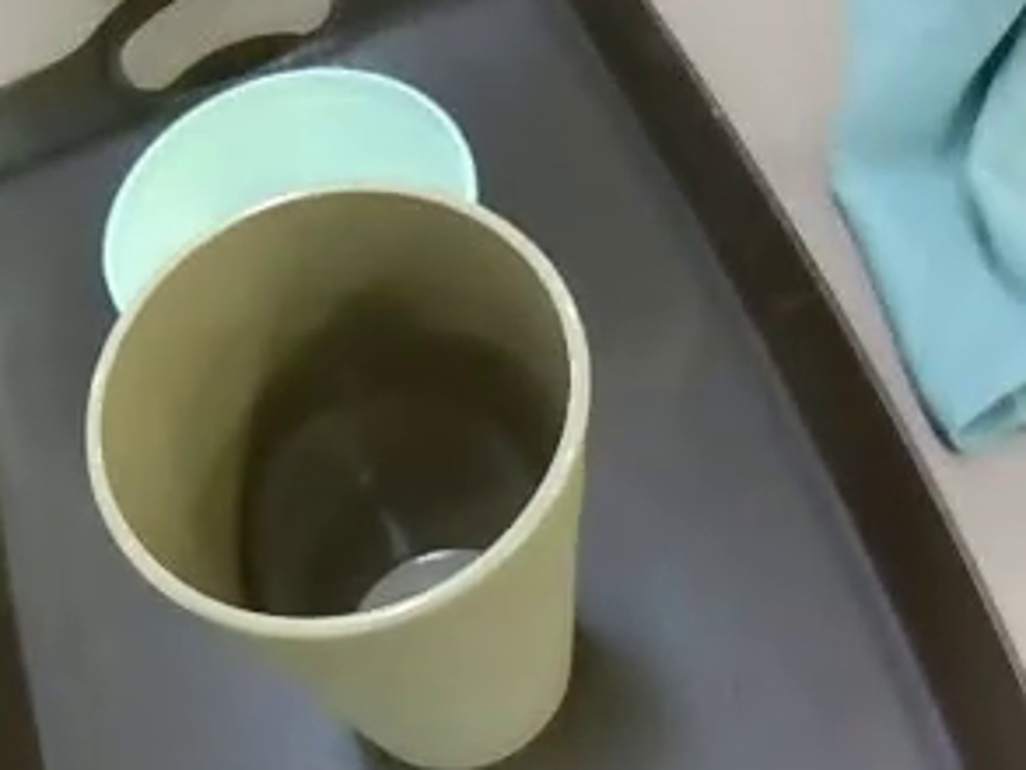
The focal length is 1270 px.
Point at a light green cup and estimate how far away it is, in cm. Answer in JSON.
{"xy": [264, 141], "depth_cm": 38.9}
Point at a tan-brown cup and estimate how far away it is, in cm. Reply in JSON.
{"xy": [341, 393], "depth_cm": 29.1}
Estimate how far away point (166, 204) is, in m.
0.381
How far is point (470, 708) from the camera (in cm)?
26.5
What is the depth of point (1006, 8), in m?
0.308
